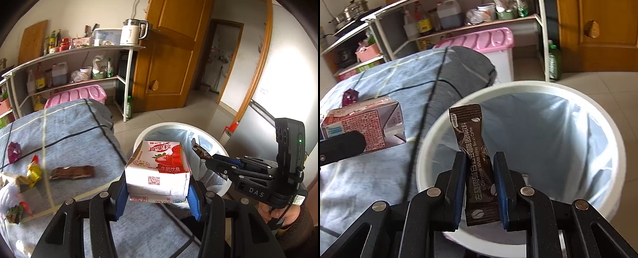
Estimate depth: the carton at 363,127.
approx. 11.8 cm

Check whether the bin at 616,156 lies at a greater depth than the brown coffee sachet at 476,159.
yes

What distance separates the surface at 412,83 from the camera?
approx. 35.8 cm

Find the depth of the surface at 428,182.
approx. 18.6 cm

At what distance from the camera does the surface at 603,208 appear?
approx. 11.8 cm

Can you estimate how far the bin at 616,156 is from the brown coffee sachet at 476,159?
approx. 14.8 cm

